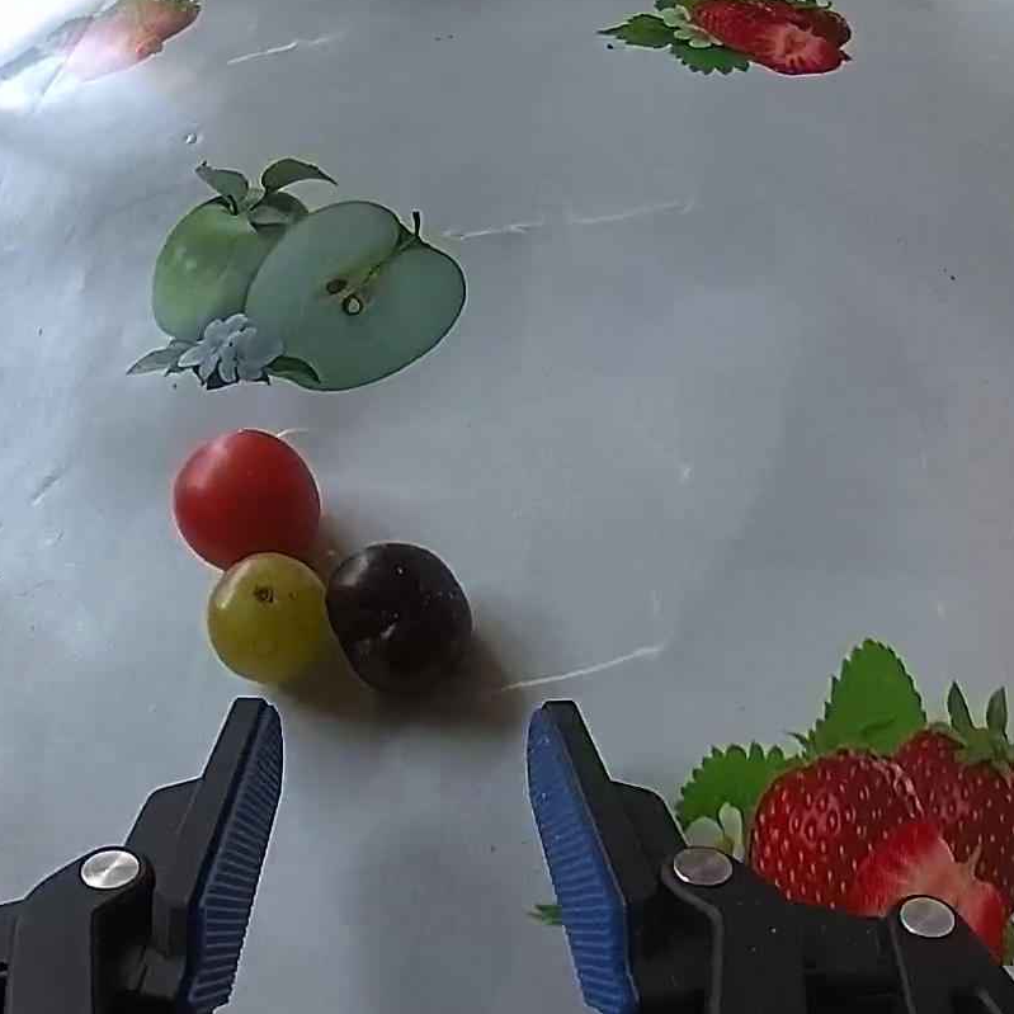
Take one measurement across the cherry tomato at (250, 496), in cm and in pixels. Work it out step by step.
Real size ~ 3.0 cm
Edge pixels: (174, 508), (316, 486)
Size in the image = sqrt((316 - 174)**2 + (508 - 486)**2) = 144 px
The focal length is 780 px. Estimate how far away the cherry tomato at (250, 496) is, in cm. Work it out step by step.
Distance = focal length * real size / size in the image = 780 * 3.0 / 144 = 16.2 cm
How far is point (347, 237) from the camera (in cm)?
20.5
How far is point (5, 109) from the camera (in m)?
0.263
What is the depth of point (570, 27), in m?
0.233
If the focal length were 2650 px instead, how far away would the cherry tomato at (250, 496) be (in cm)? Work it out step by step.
Distance = focal length * real size / size in the image = 2650 * 3.0 / 144 = 55.2 cm
